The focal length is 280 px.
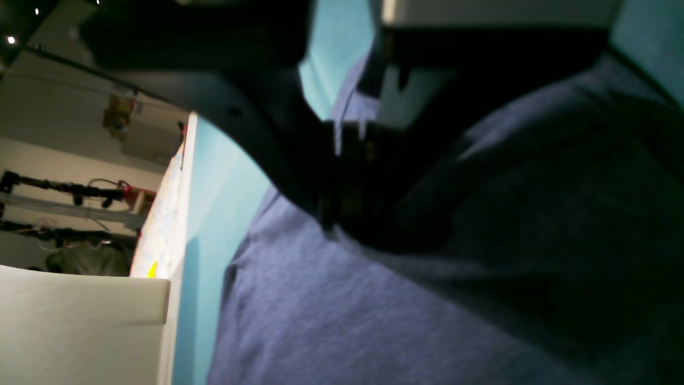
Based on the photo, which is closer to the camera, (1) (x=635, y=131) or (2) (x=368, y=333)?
(1) (x=635, y=131)

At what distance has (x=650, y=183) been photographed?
0.087m

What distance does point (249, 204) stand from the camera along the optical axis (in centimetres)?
38.1

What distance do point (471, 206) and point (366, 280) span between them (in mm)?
85

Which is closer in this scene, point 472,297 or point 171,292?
point 472,297

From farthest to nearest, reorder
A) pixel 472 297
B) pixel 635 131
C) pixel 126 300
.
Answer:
pixel 126 300, pixel 472 297, pixel 635 131

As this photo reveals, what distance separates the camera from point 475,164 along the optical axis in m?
0.127

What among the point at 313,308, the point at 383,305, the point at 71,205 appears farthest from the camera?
the point at 71,205

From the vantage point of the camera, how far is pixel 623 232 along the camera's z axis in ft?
0.293

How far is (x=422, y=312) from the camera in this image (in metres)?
0.142

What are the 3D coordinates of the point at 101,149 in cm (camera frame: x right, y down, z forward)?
(-328.9, -58.4, 391.0)

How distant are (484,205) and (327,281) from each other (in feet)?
0.426

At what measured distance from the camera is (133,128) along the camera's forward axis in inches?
153.18

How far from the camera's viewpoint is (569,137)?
10.5 cm

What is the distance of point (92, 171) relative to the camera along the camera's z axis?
3718 millimetres

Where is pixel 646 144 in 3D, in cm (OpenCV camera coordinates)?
(9.8, -1.5, 9.0)

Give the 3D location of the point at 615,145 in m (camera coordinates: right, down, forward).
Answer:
(0.093, -0.016, 0.096)

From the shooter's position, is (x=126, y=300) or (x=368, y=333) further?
(x=126, y=300)

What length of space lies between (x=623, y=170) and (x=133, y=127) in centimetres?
485.7

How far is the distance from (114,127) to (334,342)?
4.943 m

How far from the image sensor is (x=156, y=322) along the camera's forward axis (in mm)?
590

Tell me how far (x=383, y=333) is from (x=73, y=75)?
5.046 metres

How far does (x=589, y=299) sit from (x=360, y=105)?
16.7 cm
